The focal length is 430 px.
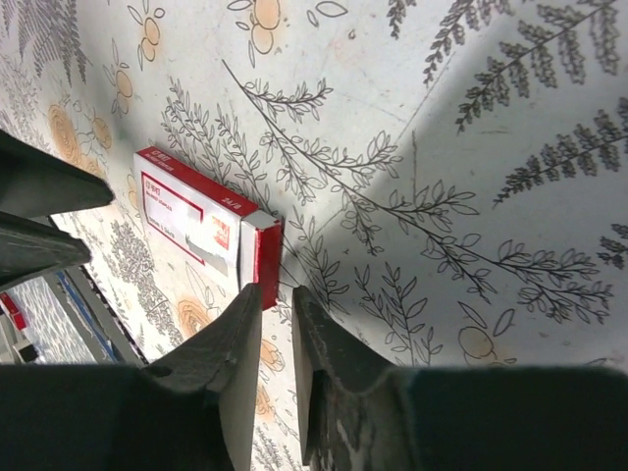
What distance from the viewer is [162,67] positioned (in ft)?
0.513

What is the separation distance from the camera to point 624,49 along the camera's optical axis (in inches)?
2.89

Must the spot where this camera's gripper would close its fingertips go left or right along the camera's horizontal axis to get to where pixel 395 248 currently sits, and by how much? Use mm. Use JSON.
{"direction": "right", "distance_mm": 36}

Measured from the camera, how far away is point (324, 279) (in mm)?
143

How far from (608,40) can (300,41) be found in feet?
0.222

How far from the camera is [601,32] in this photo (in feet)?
0.244

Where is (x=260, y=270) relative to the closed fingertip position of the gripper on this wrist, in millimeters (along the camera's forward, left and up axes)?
(-1, 6, 8)

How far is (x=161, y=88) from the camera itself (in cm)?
16.2

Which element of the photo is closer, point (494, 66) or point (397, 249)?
point (494, 66)

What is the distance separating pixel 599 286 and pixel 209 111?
123 mm

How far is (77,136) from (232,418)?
228mm

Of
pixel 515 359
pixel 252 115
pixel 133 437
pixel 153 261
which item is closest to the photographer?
pixel 133 437

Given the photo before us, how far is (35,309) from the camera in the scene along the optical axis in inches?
21.50

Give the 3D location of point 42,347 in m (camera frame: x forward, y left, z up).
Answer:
(0.641, 0.436, -0.181)

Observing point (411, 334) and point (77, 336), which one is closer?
point (411, 334)

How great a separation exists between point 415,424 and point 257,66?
0.117 meters

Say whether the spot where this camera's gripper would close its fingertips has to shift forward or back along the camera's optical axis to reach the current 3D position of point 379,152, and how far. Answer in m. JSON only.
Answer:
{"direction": "back", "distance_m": 0.038}

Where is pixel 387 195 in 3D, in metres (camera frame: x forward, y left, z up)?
(0.114, -0.019, 0.010)

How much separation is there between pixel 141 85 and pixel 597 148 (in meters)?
0.158

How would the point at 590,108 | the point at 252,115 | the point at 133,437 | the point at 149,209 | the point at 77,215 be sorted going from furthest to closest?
the point at 77,215
the point at 149,209
the point at 252,115
the point at 590,108
the point at 133,437

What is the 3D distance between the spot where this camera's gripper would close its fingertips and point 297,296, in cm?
2.5

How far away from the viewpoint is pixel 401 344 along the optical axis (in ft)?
0.430

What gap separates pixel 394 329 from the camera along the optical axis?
5.13 inches

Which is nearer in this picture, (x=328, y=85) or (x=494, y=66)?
(x=494, y=66)

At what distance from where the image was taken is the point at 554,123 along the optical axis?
0.083m

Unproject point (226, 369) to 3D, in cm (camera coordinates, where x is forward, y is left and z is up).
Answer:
(7.2, 1.5, -2.3)

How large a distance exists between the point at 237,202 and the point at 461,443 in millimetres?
128
